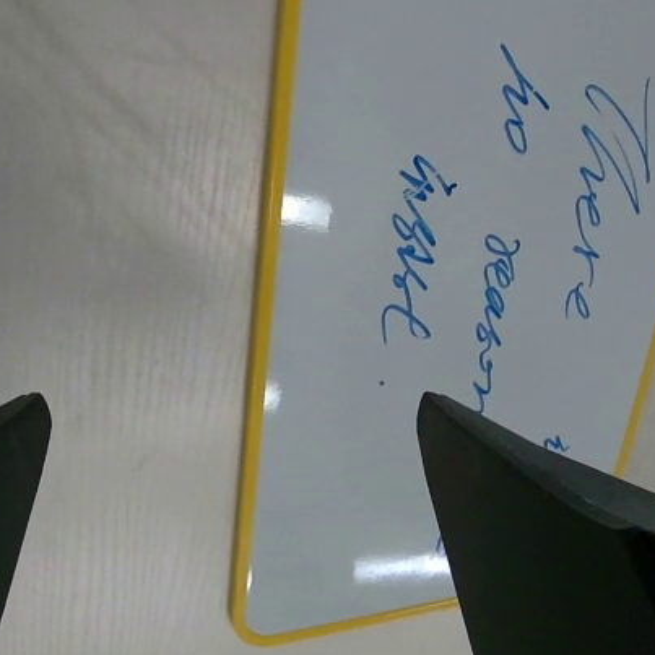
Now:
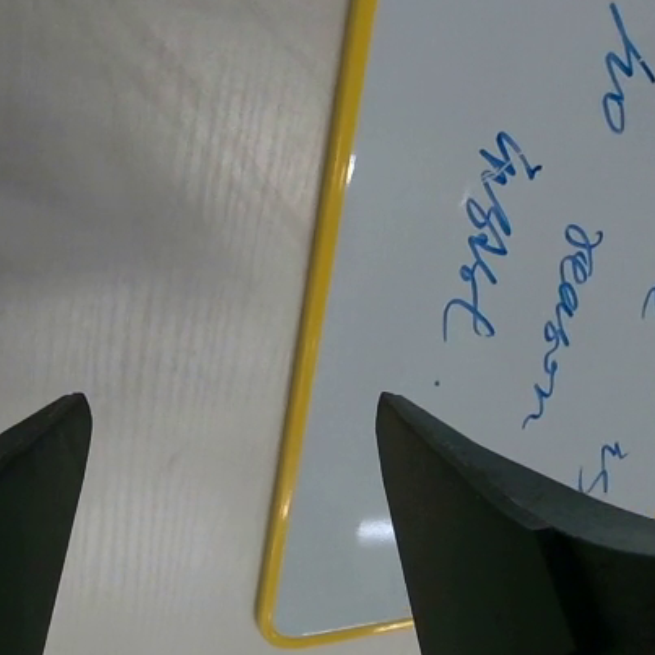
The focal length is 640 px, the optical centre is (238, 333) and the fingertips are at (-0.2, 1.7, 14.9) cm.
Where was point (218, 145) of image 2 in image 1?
[168, 175]
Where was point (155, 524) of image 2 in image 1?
[128, 525]
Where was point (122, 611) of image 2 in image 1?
[101, 613]
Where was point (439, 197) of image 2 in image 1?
[367, 213]
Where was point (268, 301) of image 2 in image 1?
[221, 312]
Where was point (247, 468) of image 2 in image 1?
[212, 469]
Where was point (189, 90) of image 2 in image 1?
[139, 129]
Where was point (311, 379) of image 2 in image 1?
[265, 382]
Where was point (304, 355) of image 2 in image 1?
[257, 360]
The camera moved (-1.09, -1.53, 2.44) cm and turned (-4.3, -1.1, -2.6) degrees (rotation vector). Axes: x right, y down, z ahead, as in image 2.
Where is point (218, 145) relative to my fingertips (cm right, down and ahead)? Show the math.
In image 1: (168, 175)
Lens distortion: small
Without the rotation = (168, 175) rotated by (4.3, 1.1, 2.6) degrees = (187, 121)
Disparity in x = 187 - 218 = -31 px
Pixels from centre = 187 - 238 = -51 px
Depth = (focal length * move right - pixels from centre * move ahead) / disparity = (640 * (-1.09) - (-51) * 2.44) / (-31) = (-697.6 - (-124.44)) / (-31) = -573.16 / (-31) = 18.5 cm
Right of the camera = (x - centre x) * depth / focal length = (218 - 238) * 18.5 / 640 = -0.6 cm
Down from the camera = (y - centre y) * depth / focal length = (145 - 333) * 18.5 / 640 = -5.4 cm
Offset = (right, down, depth) - fingertips = (-0.6, -5.4, 18.5) - (-0.2, 1.7, 14.9) = (-0.4, -7.1, 3.6) cm
Would closing now pinch that exact spot? no
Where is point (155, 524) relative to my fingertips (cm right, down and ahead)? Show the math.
In image 1: (128, 525)
Lens distortion: small
Without the rotation = (128, 525) rotated by (4.3, 1.1, 2.6) degrees = (135, 468)
Disparity in y = 468 - 524 = -56 px
Pixels from centre = 468 - 333 = 135 px
Depth = (focal length * move down - pixels from centre * move ahead) / disparity = (640 * (-1.53) - 135 * 2.44) / (-56) = (-979.2 - 329.4) / (-56) = -1308.6 / (-56) = 23.4 cm
Right of the camera = (x - centre x) * depth / focal length = (155 - 238) * 23.4 / 640 = -3.0 cm
Down from the camera = (y - centre y) * depth / focal length = (524 - 333) * 23.4 / 640 = 7.0 cm
Offset = (right, down, depth) - fingertips = (-3.0, 7.0, 23.4) - (-0.2, 1.7, 14.9) = (-2.8, 5.3, 8.5) cm
Would closing now pinch that exact spot? no
